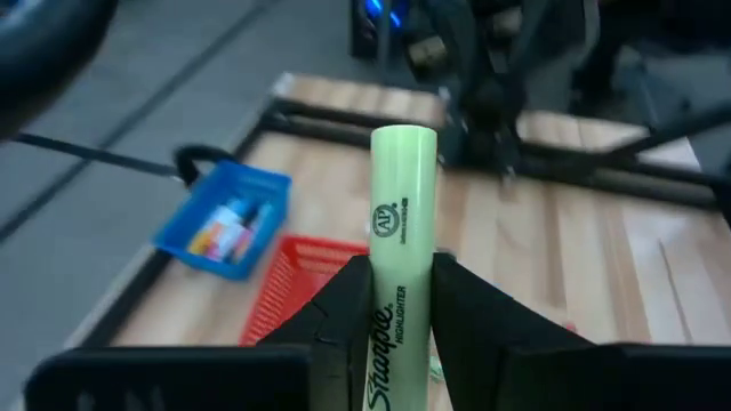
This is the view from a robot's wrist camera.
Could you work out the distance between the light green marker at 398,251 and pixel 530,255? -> ~44.4 cm.
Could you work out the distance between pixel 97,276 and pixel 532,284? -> ~160.5 cm.
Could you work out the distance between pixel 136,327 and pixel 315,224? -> ~24.3 cm.
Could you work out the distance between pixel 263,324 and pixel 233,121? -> ~193.0 cm.
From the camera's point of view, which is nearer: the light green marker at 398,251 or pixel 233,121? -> The light green marker at 398,251.
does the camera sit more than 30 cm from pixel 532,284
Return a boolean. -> True
